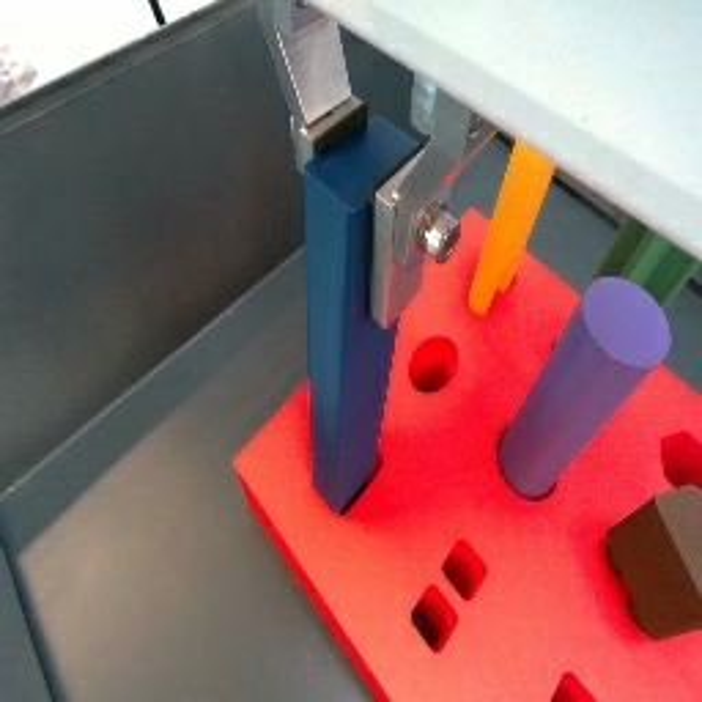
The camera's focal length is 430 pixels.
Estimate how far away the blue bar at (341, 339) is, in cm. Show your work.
Real span ≈ 14.0 cm
Opposite edges: (325, 496), (363, 131)
Span in the image = √((363 − 325)² + (496 − 131)²) = 367 px
Distance = focal length × real span / span in the image = 430 × 14.0 / 367 = 16.4 cm
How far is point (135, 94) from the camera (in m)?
0.25
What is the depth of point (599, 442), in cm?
25.0
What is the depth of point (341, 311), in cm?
13.5
